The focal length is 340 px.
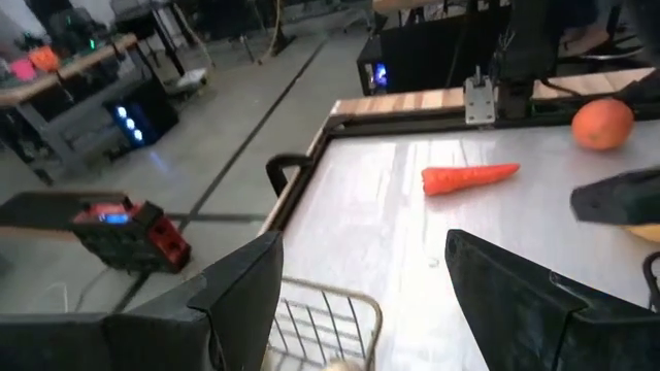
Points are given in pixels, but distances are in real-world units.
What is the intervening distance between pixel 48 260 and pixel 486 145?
274.4 centimetres

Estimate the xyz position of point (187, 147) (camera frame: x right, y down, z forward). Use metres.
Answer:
(-1.329, -0.371, 3.024)

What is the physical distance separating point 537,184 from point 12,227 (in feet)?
11.68

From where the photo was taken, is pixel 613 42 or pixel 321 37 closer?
pixel 613 42

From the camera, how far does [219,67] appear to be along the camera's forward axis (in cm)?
478.0

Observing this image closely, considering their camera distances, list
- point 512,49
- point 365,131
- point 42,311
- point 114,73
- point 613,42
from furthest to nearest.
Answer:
point 114,73 → point 613,42 → point 42,311 → point 365,131 → point 512,49

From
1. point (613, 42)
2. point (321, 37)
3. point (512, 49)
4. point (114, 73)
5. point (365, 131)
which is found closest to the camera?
point (512, 49)

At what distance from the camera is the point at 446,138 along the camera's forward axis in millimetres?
632

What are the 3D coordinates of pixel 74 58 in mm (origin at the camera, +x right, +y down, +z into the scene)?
(-2333, -1177, 2978)

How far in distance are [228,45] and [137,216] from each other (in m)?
4.62

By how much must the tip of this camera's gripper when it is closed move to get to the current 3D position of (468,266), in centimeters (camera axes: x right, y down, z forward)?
(2.7, 0.2, -1.9)

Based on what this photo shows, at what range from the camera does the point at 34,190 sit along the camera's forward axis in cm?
308.6

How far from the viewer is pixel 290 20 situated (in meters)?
5.00

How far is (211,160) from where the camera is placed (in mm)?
2706

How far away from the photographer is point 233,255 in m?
0.09

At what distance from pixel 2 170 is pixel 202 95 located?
91.30 inches

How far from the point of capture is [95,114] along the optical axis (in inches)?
122.53

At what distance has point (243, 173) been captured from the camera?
2.42 metres

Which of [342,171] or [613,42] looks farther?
[613,42]

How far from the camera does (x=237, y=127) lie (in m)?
3.08

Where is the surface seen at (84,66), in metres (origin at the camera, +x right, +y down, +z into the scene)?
(-2.207, -1.082, 2.922)

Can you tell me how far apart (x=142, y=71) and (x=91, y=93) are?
52.0 centimetres

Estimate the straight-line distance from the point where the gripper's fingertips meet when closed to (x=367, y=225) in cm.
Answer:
40.9

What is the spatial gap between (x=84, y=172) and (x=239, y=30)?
10.115ft

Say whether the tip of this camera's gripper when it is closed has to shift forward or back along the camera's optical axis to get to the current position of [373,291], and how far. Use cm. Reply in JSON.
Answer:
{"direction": "forward", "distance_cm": 31.5}

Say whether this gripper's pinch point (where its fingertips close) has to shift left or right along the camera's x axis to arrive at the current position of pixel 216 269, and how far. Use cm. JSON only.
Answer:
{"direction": "left", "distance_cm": 3.7}

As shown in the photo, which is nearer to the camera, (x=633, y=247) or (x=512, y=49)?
(x=633, y=247)
